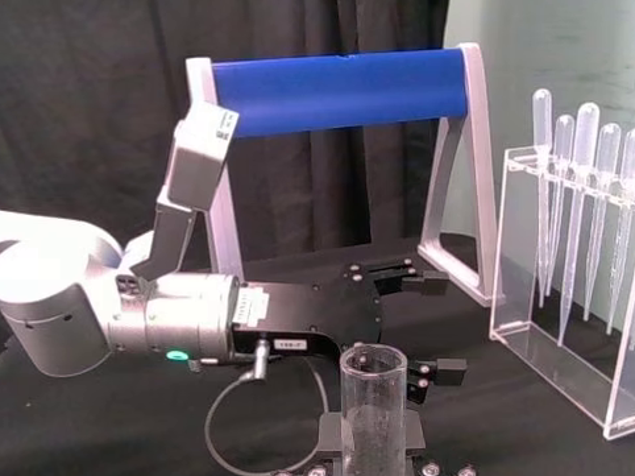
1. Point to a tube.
x=373, y=427
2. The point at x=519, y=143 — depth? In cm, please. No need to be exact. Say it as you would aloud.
One hundred eight centimetres.
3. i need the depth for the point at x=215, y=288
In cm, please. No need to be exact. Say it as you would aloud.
Thirty-four centimetres.
